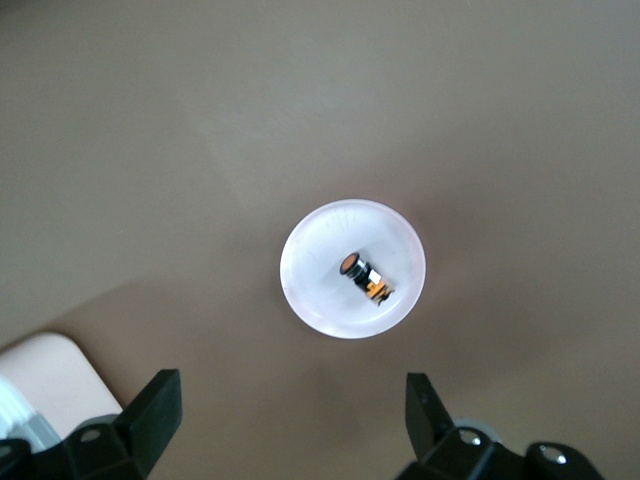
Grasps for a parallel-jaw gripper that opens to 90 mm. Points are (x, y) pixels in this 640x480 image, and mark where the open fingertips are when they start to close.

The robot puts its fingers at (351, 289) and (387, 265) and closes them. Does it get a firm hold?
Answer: Yes

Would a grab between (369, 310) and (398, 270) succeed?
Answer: Yes

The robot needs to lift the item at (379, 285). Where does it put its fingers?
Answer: [[353, 288], [379, 261]]

